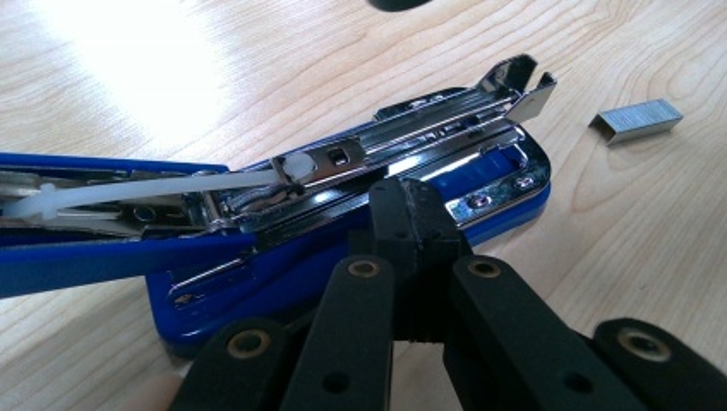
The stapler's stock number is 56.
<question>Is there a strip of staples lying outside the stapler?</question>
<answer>Yes, a strip of staples lies to the right of the stapler.</answer>
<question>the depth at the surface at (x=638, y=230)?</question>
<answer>5.2 inches.</answer>
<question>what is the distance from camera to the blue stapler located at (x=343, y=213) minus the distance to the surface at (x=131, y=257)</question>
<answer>1.1 inches.</answer>
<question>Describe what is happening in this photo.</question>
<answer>A blue stapler lies opened up, showing its metal staple channel and a pale plastic strip inside. A black gripper reaches in from the bottom of the view, in front of the stapler. A short strip of silver staples lies off to the right.</answer>
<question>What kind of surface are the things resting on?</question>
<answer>A light wood-grain surface</answer>
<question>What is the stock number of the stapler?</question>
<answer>The stapler's stock number is 56.</answer>
